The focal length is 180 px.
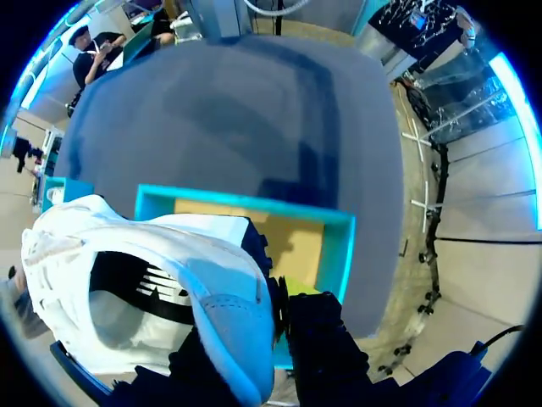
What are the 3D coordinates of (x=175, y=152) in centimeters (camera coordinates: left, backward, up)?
(24.6, -40.9, 14.5)

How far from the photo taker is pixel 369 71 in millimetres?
433

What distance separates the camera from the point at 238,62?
0.431 metres

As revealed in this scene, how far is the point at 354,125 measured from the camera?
41.4cm

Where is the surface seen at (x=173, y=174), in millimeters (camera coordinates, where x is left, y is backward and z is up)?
(245, -405, 84)

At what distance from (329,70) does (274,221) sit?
506mm

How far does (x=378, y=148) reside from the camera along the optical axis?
40.9 cm

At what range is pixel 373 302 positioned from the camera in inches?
14.87

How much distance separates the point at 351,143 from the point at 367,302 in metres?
0.423

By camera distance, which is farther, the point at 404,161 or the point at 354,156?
the point at 404,161

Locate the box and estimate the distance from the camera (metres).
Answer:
(339, 246), 0.292 metres

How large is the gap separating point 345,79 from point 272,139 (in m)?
0.343

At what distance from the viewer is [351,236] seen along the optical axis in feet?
0.827

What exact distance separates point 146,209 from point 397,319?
1.929 meters

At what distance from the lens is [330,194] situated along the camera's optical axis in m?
0.399

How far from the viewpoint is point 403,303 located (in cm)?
110.1

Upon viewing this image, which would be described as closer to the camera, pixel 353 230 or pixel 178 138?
pixel 353 230
